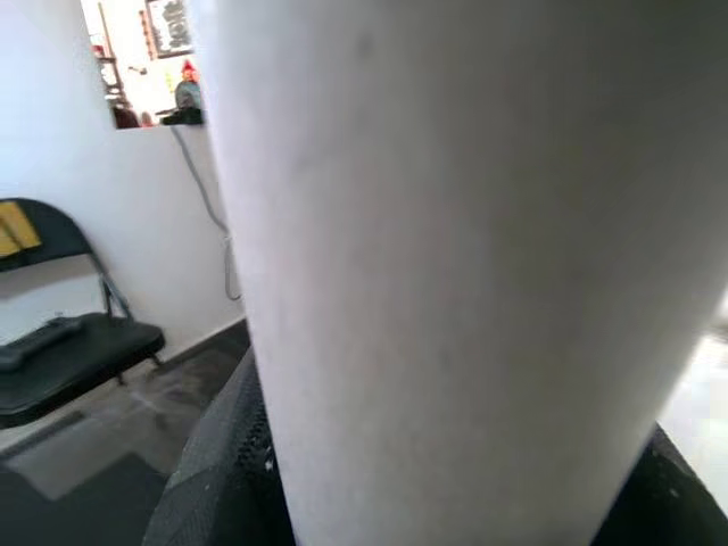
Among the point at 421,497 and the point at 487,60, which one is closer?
the point at 487,60

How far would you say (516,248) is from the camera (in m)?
0.044

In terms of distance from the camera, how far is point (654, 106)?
0.038m

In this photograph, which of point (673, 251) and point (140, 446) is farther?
point (140, 446)

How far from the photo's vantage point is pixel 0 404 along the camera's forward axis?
2.806 ft

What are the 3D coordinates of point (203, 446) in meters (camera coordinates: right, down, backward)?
(-0.023, 0.024, -0.064)

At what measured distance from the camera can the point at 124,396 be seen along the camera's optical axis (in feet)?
1.222

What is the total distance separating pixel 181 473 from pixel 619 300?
0.192 feet

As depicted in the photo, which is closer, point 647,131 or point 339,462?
point 647,131

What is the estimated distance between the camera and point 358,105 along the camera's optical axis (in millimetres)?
41

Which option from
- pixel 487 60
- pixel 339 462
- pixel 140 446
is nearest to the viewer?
pixel 487 60

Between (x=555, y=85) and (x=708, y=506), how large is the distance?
61 mm

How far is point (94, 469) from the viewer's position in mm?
299

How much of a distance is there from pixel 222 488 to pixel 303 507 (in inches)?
0.44

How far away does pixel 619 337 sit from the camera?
49mm

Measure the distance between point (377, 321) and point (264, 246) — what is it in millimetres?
15

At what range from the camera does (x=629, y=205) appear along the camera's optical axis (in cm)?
4.2

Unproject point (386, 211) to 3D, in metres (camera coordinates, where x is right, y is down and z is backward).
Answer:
(0.002, -0.006, -0.044)

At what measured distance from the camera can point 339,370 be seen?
0.053 meters

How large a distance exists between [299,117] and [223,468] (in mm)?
47

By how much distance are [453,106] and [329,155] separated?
0.039 feet

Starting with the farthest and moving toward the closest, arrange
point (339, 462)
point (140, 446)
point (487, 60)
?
point (140, 446) → point (339, 462) → point (487, 60)

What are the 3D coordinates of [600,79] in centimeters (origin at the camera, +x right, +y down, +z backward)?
(1.9, -1.6, -3.8)
